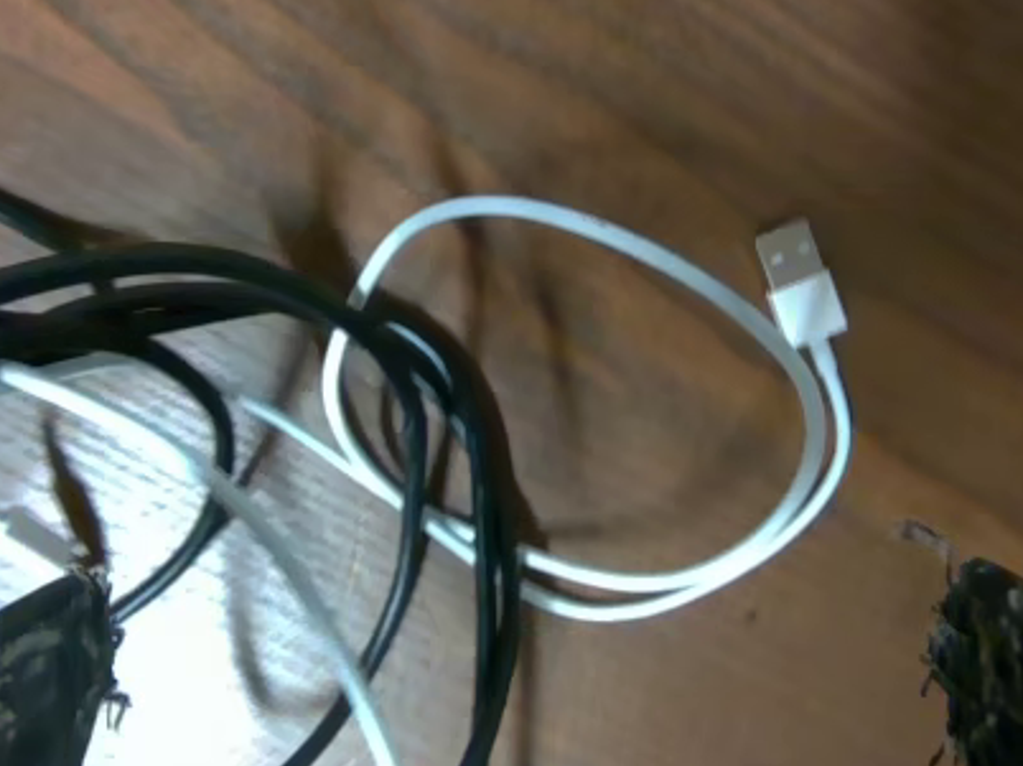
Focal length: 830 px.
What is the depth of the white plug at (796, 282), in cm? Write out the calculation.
True size ~ 2.6 cm
Edges: (776, 231), (820, 342)
Apparent size = sqrt((820 - 776)**2 + (342 - 231)**2) = 119 px
Distance = focal length * true size / apparent size = 830 * 2.6 / 119 = 18.1 cm
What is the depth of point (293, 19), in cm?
17.6
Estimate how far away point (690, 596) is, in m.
0.191
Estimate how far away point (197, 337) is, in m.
0.183
